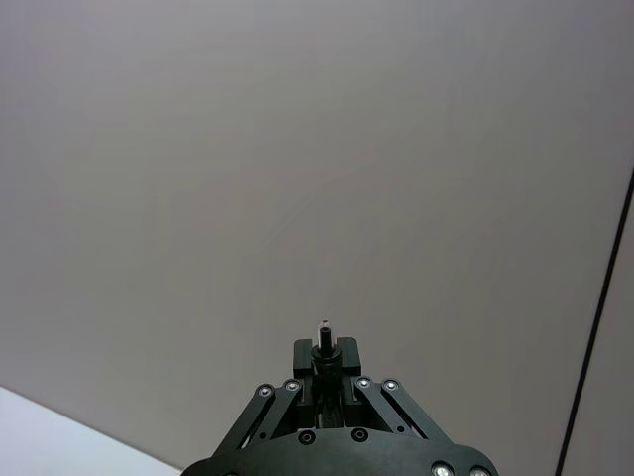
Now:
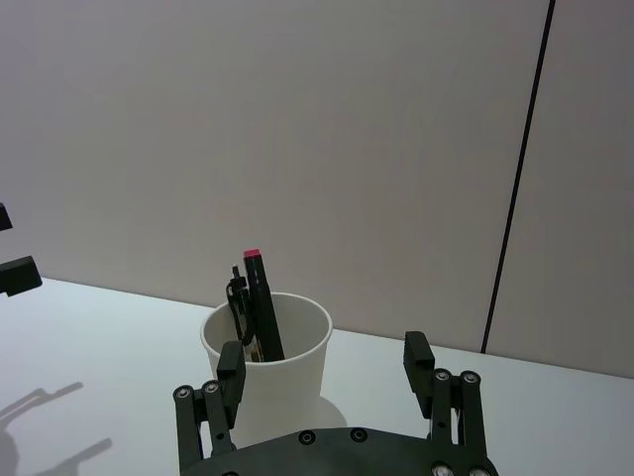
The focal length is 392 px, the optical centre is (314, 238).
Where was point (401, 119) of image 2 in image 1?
[452, 333]
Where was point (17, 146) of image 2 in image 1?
[49, 263]
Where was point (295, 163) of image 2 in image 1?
hidden
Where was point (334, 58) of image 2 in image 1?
[387, 256]
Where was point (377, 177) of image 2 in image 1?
[417, 387]
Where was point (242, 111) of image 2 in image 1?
[281, 285]
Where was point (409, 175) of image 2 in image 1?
[454, 394]
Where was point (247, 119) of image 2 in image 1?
[284, 294]
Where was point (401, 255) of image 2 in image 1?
out of view
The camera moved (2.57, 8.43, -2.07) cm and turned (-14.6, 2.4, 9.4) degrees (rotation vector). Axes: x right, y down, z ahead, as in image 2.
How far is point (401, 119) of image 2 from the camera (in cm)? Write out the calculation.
In image 1: (452, 333)
Lens distortion: small
With the camera's turn undone = (452, 333) rotated by (14.6, -2.4, -9.4) degrees = (436, 210)
Shift in y = 210 - 119 = 91 px
Pixels from centre = 210 - 238 = -28 px
Depth = (focal length × move down - pixels from centre × move ahead) / shift = (392 × 8.43 - (-28) × (-2.07)) / 91 = (3304.56 - 57.96) / 91 = 3246.6 / 91 = 35.7 cm
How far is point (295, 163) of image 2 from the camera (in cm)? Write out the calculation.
In image 1: hidden, so can't triangulate
Estimated depth ≈ 39.9 cm
